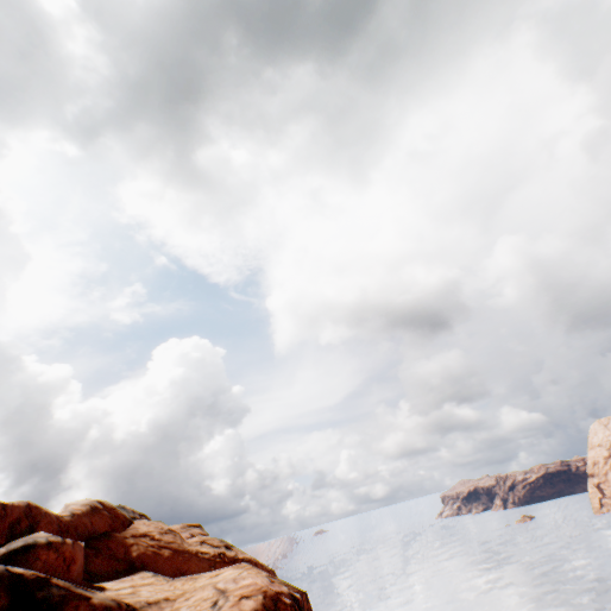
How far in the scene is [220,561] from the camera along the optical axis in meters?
33.0

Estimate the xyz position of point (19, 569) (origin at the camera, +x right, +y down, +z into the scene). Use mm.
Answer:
(-12328, 11409, 17657)

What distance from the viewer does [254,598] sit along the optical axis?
1992 cm

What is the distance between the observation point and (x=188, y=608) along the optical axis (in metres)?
20.1

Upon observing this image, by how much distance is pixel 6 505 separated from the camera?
23.4 m

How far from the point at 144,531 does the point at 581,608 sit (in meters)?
78.5

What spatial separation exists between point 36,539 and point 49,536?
38.7 inches

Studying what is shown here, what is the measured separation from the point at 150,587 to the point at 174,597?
2.35 metres

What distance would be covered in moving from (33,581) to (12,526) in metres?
7.26

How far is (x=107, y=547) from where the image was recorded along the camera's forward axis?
91.1 feet

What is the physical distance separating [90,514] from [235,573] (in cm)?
1353

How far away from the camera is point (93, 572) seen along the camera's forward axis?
25.3 m

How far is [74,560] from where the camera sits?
2251 centimetres

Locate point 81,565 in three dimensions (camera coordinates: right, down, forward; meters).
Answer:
(-12.82, 14.90, 23.30)

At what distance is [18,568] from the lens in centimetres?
1766

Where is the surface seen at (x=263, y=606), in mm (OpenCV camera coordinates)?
(-1965, 14730, 19510)

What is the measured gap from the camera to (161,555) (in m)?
29.8

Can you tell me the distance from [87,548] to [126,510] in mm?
9958
